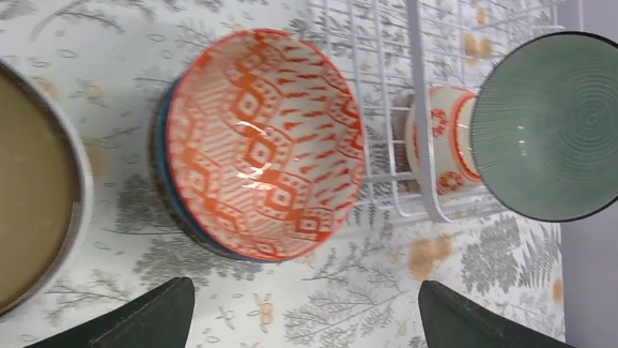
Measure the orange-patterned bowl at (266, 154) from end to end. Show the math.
Real size ≈ 11.5 cm
Edge pixels: (265, 29), (265, 260)
Apparent size = 260 - 29 = 231 px
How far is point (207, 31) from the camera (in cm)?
29.1
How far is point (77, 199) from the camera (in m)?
0.19
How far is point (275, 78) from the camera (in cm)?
24.3
